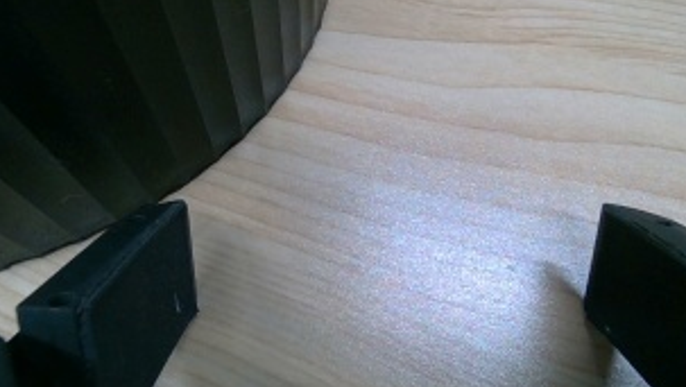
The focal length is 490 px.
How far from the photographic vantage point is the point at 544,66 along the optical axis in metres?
0.131

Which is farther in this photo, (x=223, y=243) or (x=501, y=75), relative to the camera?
(x=501, y=75)

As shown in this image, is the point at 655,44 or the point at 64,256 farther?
the point at 655,44

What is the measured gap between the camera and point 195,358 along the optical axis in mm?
96

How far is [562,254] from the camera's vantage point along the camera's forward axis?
0.346ft

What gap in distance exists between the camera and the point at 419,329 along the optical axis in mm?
98

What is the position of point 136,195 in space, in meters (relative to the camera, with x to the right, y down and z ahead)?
(-0.043, 0.000, 0.103)

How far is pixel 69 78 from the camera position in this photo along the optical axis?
2.85 inches

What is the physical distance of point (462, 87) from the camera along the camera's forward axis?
12.8cm

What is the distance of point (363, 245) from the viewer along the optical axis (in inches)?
4.21

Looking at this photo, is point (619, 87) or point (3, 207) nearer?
point (3, 207)

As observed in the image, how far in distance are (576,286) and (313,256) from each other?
5.6 centimetres

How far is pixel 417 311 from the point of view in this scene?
100 mm

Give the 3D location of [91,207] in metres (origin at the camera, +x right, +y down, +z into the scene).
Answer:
(-0.050, 0.003, 0.098)

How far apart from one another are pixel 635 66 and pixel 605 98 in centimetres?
1.6

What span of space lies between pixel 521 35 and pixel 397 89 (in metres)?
0.041

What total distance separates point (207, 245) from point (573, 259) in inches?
3.12

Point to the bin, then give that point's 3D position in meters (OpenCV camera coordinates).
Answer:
(73,69), at (-0.039, -0.018, 0.072)
